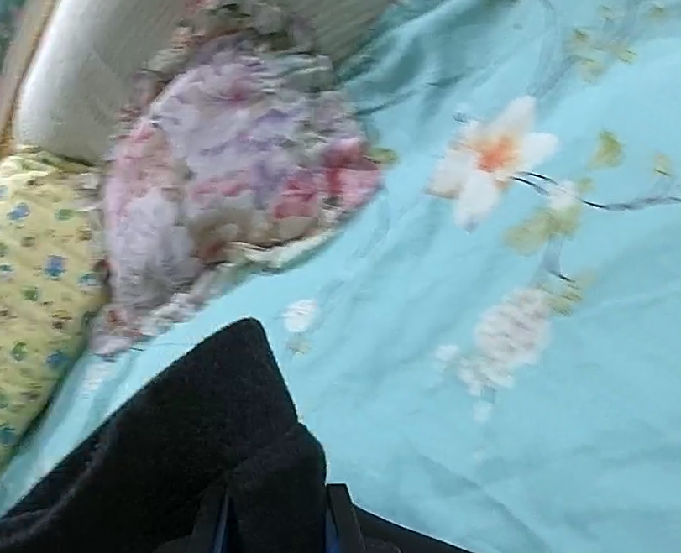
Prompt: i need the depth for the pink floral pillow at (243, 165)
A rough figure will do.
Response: 18 inches.

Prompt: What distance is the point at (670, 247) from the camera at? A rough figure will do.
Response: 7 inches.

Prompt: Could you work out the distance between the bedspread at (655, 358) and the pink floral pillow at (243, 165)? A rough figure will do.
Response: 15 inches.

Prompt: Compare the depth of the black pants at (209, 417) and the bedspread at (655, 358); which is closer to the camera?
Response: The black pants.

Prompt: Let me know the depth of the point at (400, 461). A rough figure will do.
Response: 9 inches.

